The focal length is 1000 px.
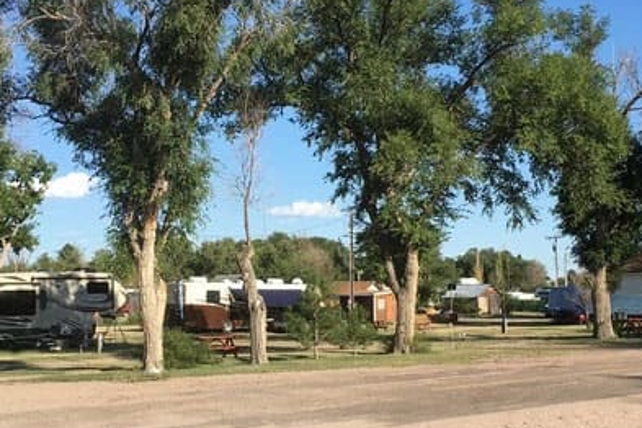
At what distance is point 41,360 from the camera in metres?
31.9

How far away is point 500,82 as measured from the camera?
3385 centimetres

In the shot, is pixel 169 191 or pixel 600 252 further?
pixel 600 252

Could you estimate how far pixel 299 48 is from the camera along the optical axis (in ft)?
104

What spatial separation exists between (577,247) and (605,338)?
15.0 ft

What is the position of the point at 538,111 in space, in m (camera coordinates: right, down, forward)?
(7.27, -3.42, 33.46)

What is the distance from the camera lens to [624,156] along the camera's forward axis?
3862 cm

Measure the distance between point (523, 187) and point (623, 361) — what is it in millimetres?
10830

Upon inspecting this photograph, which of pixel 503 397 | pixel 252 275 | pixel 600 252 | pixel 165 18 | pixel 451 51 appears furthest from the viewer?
pixel 600 252

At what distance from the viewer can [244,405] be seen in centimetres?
1711

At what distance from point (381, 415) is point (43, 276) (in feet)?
85.2

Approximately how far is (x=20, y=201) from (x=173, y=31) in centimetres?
3028

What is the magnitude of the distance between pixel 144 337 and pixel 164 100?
6.04m

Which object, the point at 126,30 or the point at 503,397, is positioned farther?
the point at 126,30

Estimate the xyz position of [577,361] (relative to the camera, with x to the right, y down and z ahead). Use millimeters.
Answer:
(7125, 4106, 27750)

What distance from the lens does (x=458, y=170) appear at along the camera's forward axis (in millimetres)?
32102

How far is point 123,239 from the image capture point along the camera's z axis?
25.5 metres

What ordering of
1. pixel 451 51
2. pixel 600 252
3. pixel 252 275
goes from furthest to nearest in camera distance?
1. pixel 600 252
2. pixel 451 51
3. pixel 252 275

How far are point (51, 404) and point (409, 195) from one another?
54.4 ft

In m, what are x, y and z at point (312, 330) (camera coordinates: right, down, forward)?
(-0.26, 3.80, 32.59)

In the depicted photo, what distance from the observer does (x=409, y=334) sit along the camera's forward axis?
3466 centimetres

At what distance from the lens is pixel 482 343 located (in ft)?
131

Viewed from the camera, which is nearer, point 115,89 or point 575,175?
point 115,89
